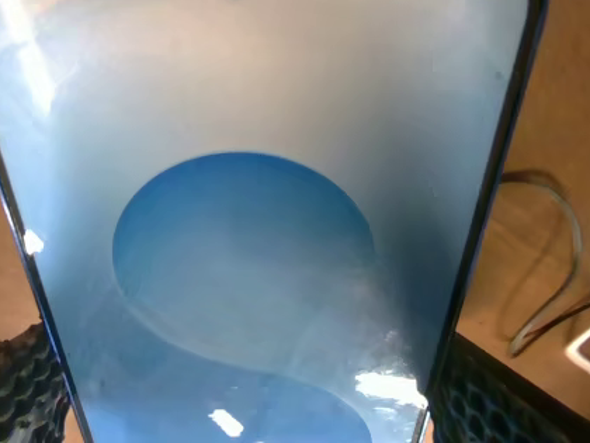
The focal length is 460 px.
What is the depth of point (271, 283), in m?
0.077
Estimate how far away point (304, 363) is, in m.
0.086
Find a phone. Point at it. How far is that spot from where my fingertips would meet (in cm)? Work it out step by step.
Where the fingertips would meet: pixel (253, 352), depth ≈ 9.5 cm
Phone: pixel (246, 97), depth ≈ 6.3 cm
Ahead = object depth - fingertip depth = 6.3 - 9.5 = -3.2 cm
Right of the fingertips ≈ -0.1 cm
Down from the fingertips ≈ -4.7 cm
Total distance = sqrt(ahead^2 + right^2 + down^2) = sqrt((-3.2)^2 + (-0.1)^2 + (-4.7)^2) = 5.7 cm
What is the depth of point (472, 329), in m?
0.435
